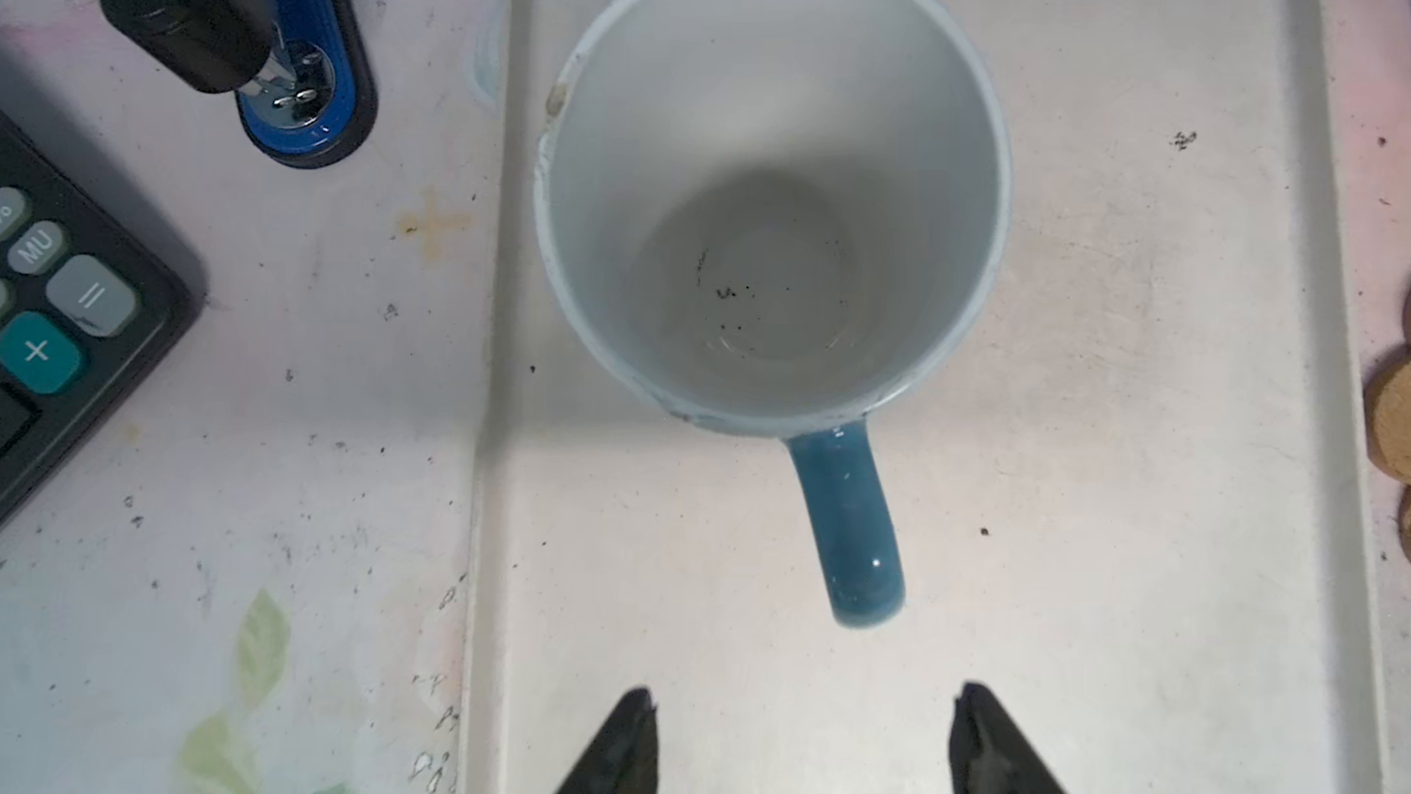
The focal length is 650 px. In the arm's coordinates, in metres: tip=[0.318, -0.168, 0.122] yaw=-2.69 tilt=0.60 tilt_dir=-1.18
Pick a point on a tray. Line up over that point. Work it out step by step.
Tray: pixel (1152, 409)
Where the gripper would land: (778, 562)
Gap right in the picture ≈ 0.121 m
Gap up in the picture ≈ 0.044 m
Picture right, in the arm's axes = (cos(yaw), sin(yaw)) = (cos(-2.69), sin(-2.69)) = (-0.900, -0.436)
Picture up, in the arm's axes = (-sin(yaw), cos(yaw)) = (0.436, -0.900)
Move = gap right · picture right + gap up · picture up = 0.121 · (-0.900, -0.436) + 0.044 · (0.436, -0.900) = (-0.090, -0.092) m
New position = tip + move = (0.318, -0.168) + (-0.090, -0.092) = (0.228, -0.260) m
Distance to move = √((-0.090)² + (-0.092)²) = 0.129 m
Already lined up (within 0.02 m)? 0.129 ≥ 0.02, so no
